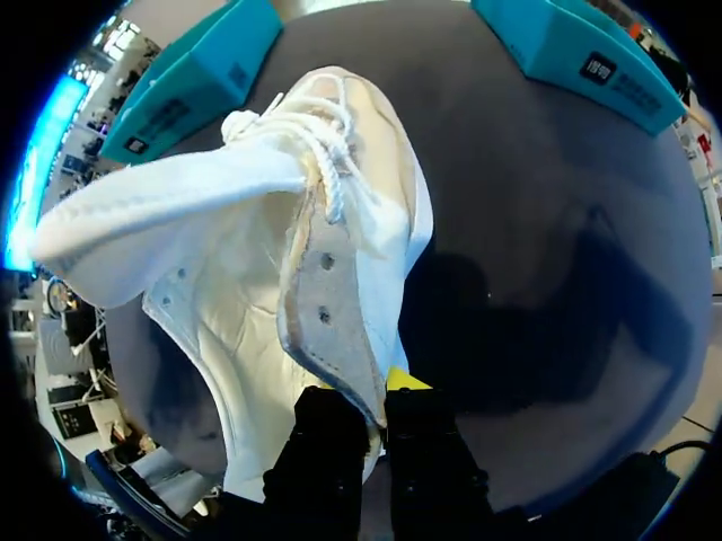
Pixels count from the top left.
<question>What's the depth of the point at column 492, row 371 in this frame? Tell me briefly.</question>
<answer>Roughly 18.5 cm.</answer>
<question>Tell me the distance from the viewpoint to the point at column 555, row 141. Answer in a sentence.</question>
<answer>The depth is 18.1 cm.</answer>
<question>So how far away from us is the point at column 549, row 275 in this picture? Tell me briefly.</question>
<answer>Somewhere near 18.0 cm.</answer>
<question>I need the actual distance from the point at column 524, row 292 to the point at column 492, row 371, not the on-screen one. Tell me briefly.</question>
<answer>approx 7.7 cm</answer>
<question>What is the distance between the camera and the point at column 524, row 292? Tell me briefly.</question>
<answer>Looks like 18.4 cm.</answer>
